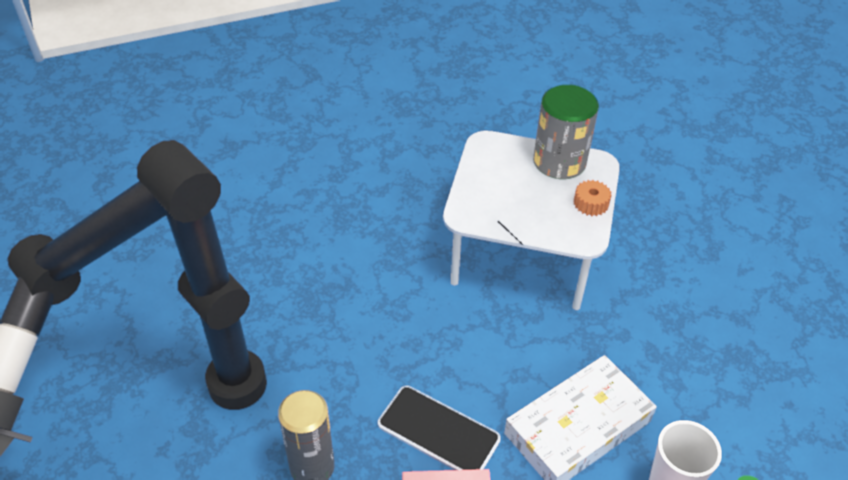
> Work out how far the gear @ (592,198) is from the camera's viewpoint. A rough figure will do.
Approximately 114cm
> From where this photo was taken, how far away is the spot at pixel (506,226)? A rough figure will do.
Approximately 114cm
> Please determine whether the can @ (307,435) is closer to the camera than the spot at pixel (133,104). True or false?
True
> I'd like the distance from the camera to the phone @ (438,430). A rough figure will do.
Approximately 108cm
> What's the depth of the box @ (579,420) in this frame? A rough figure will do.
Approximately 106cm
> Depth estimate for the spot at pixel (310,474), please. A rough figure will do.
Approximately 101cm
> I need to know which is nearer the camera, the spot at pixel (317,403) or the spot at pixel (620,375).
The spot at pixel (317,403)
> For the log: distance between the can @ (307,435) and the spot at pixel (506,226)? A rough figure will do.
Approximately 38cm
